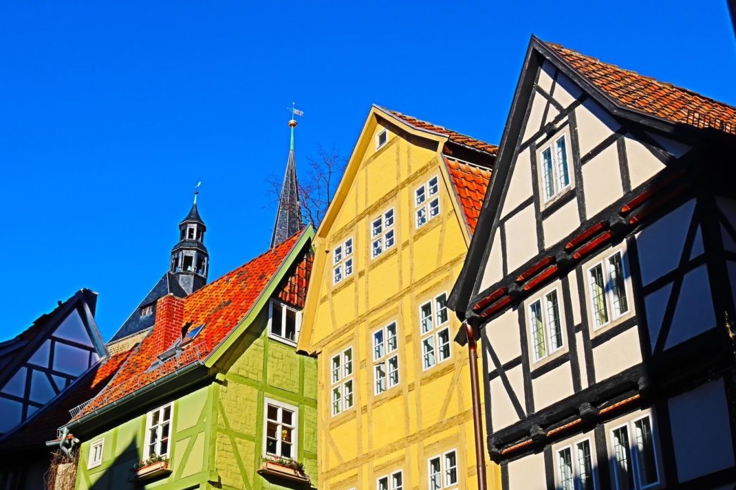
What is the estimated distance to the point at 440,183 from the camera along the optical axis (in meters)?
20.3

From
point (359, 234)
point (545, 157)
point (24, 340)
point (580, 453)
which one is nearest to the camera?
point (580, 453)

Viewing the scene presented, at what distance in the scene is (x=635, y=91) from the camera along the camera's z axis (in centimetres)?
1674

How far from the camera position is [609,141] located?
15.6 m

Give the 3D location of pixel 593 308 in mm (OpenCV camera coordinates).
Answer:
(3417, 968, 14968)

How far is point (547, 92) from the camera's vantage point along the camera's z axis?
17.6 m

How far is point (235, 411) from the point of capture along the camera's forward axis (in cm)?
2216

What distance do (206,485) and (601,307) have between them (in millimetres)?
9983

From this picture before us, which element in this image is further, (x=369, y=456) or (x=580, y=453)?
(x=369, y=456)

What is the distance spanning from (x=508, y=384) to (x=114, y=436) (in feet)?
39.0

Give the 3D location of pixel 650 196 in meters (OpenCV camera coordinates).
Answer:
(4.08, -0.70, 14.33)

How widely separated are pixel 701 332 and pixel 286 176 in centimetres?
5407

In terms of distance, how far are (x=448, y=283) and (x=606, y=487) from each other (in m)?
6.28

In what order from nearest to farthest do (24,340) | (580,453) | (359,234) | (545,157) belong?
(580,453), (545,157), (359,234), (24,340)

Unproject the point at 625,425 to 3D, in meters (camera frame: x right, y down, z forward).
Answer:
(3.60, 2.52, 13.83)

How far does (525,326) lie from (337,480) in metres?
6.22

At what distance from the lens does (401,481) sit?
18.7 m

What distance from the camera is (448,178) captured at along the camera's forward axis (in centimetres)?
1978

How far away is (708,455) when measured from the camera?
40.3 feet

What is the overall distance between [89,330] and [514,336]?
2105 cm

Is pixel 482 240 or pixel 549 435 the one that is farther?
pixel 482 240

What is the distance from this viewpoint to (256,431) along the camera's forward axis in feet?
73.2

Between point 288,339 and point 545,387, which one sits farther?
point 288,339
